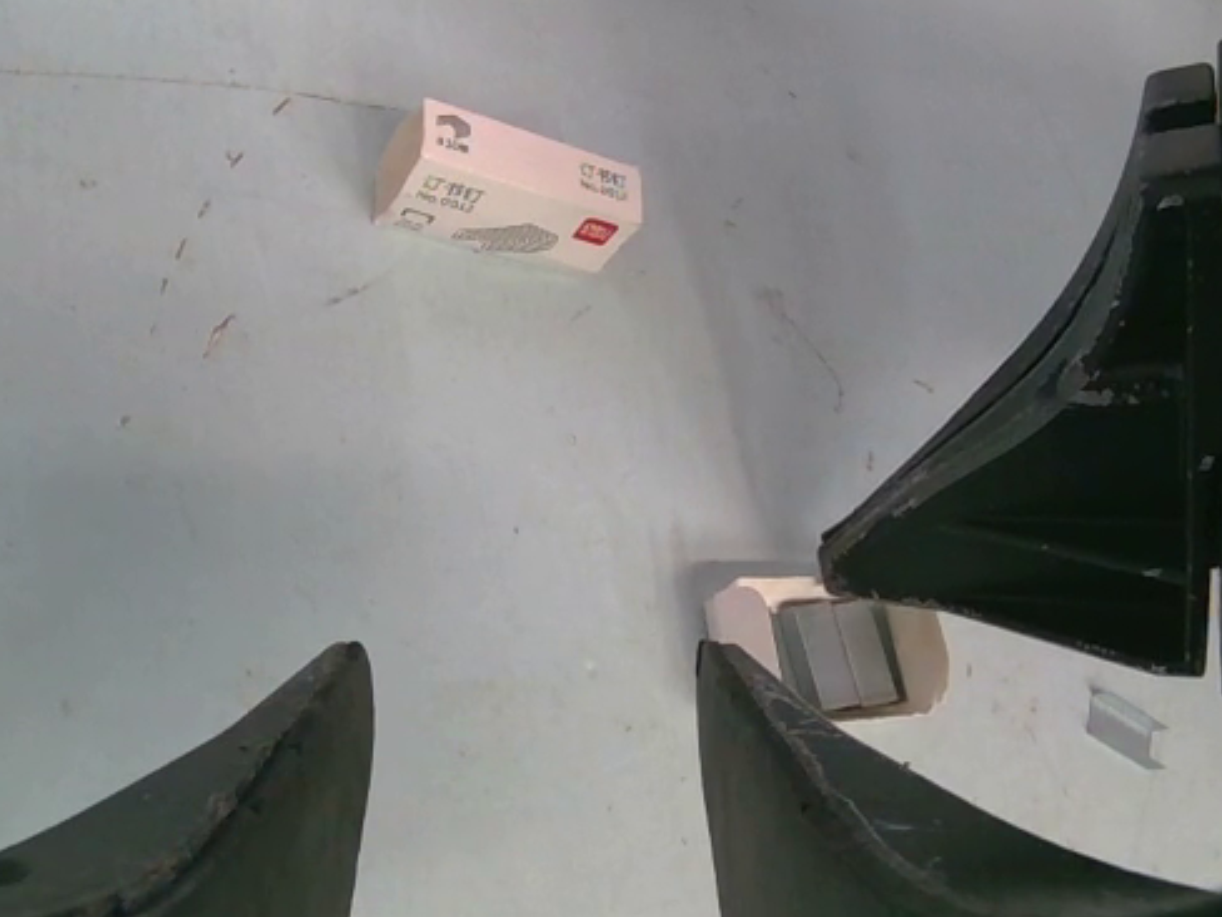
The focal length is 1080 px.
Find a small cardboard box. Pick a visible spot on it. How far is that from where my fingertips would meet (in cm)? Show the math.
Where the fingertips would meet: pixel (532, 669), depth: about 14.9 cm
Small cardboard box: pixel (489, 186), depth: about 22.9 cm
Ahead = object depth - fingertip depth = 22.9 - 14.9 = 8.0 cm
Right of the fingertips: about -1.0 cm
Down from the fingertips: about -9.3 cm
Distance = sqrt(ahead^2 + right^2 + down^2) = sqrt(8.0^2 + (-1.0)^2 + (-9.3)^2) = 12.3 cm
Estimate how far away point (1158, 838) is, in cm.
30.8
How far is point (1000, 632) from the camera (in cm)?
30.1
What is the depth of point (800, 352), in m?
0.296
